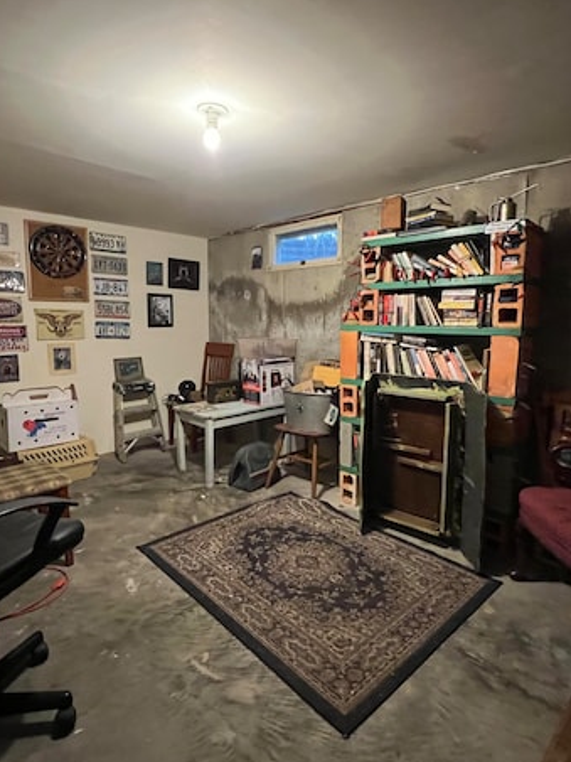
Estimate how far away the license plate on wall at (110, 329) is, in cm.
406.6
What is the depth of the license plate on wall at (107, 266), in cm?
398.5
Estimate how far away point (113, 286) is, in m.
4.00
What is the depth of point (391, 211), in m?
2.71
